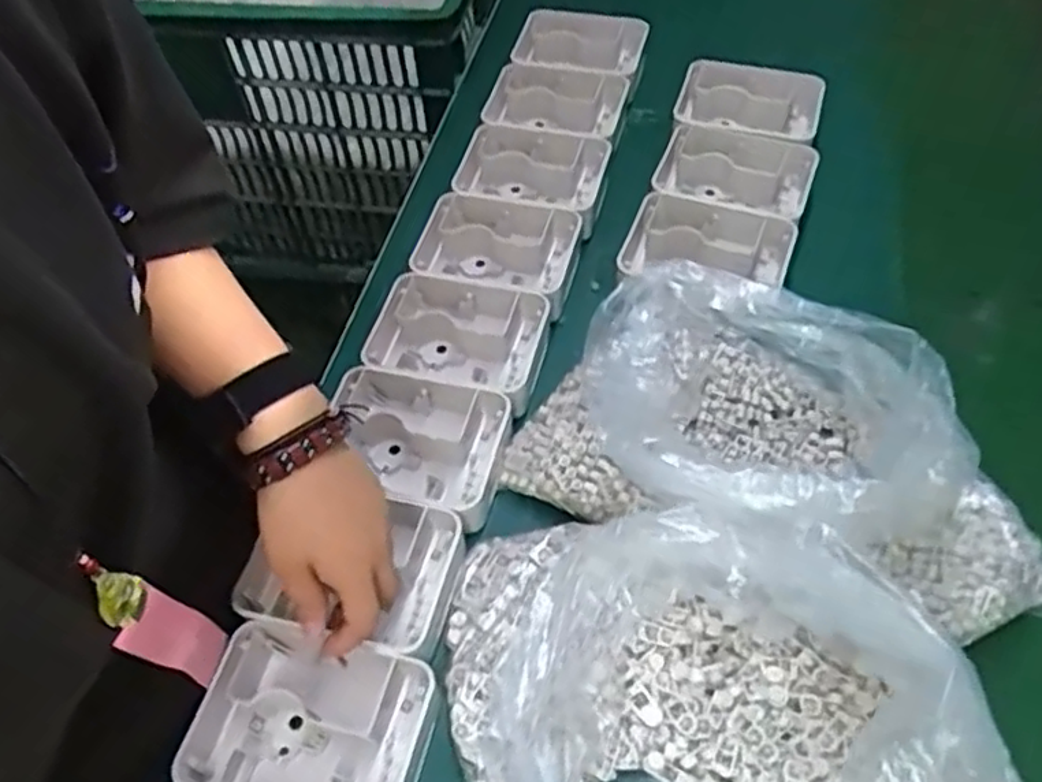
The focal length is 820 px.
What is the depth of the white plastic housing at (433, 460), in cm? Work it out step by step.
Opposite edges: (334, 396), (507, 444)
Actual size ≈ 13.1 cm
Apparent size = √((507 − 334)² + (444 − 396)²) = 180 px
Depth = focal length × actual size / apparent size = 820 × 13.1 / 180 = 59.7 cm
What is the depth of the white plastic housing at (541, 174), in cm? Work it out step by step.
Opposite edges: (467, 146), (601, 197)
Actual size ≈ 13.1 cm
Apparent size = √((601 − 467)² + (197 − 146)²) = 143 px
Depth = focal length × actual size / apparent size = 820 × 13.1 / 143 = 75.1 cm
